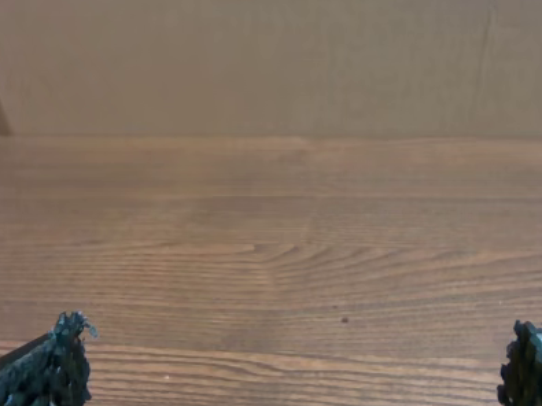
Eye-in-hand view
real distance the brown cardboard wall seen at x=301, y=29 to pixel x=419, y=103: 18.3 cm.
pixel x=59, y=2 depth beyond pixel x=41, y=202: 7.7 cm.
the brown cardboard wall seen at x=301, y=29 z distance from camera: 55.7 cm.
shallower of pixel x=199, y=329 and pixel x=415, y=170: Pixel x=199, y=329.
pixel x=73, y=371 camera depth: 9.5 cm.
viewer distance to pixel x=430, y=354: 29.3 cm.
